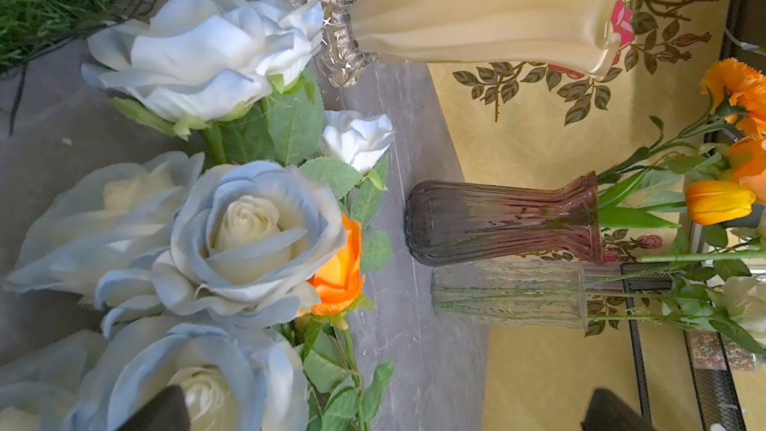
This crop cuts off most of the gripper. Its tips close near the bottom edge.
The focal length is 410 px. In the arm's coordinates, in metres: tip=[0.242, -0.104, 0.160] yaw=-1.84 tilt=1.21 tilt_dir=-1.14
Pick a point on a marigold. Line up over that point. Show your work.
Marigold: pixel (737, 83)
Going straight down, the gripper lands at: (103, 359)
Offset right in the image ≈ 0.337 m
Offset up in the image ≈ 0.169 m
Image right, in the arm's axes = (cos(yaw), sin(yaw)) = (cos(-1.84), sin(-1.84)) = (-0.266, -0.964)
Image up, in the arm's axes = (-sin(yaw), cos(yaw)) = (0.964, -0.266)
Move = offset right × image right + offset up × image up = 0.337 × (-0.266, -0.964) + 0.169 × (0.964, -0.266) = (0.073, -0.370) m
Target = tip + move = (0.242, -0.104) + (0.073, -0.370) = (0.315, -0.474) m
Length of the move = √(0.073² + (-0.370)²) = 0.377 m
Lined up to begin with (within 0.02 m)? 0.377 ≥ 0.02, so no
